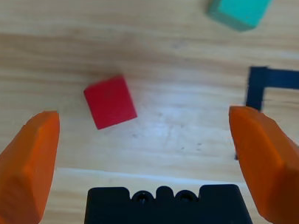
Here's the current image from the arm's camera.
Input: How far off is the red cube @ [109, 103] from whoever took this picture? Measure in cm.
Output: 26.5 centimeters
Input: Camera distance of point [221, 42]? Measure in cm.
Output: 30.4 centimeters
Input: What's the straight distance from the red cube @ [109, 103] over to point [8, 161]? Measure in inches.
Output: 6.8 inches
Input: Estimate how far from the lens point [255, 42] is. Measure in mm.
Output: 306 millimeters
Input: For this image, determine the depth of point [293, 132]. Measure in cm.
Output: 32.9 centimeters
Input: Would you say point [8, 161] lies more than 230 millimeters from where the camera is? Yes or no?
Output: No
